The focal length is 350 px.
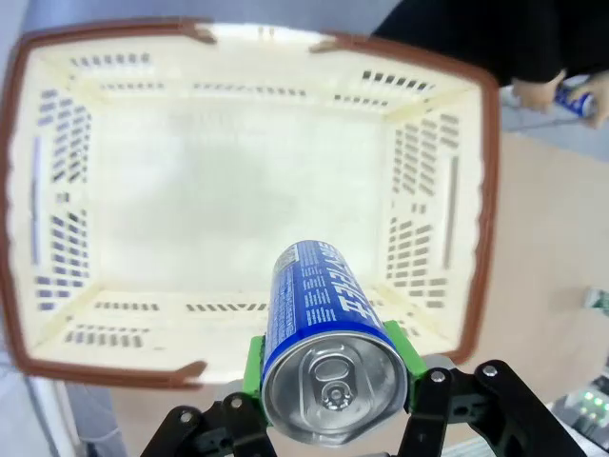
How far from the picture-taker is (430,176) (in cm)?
33.6

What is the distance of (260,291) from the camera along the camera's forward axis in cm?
42.8

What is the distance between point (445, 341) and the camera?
0.908ft

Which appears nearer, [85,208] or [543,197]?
[85,208]

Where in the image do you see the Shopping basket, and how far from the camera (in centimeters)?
[485,219], 25.6 centimeters

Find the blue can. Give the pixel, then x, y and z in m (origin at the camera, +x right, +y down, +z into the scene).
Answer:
(329, 314), at (0.009, 0.030, 0.125)

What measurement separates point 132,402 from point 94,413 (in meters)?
1.301

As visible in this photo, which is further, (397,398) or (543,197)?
(543,197)

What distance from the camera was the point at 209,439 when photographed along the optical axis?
9.9cm

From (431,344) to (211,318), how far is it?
0.694 ft

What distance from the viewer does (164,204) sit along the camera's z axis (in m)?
0.388

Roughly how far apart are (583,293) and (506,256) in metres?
0.315

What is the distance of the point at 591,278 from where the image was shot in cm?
59.1

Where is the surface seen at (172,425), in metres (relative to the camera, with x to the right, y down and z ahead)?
(-0.044, 0.064, 0.097)

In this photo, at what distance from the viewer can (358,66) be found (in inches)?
9.92

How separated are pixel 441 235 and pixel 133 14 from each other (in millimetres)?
1381

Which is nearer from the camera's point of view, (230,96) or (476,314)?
(476,314)

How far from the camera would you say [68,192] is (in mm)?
289

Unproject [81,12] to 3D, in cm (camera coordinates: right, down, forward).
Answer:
(-93.1, -91.7, 98.9)
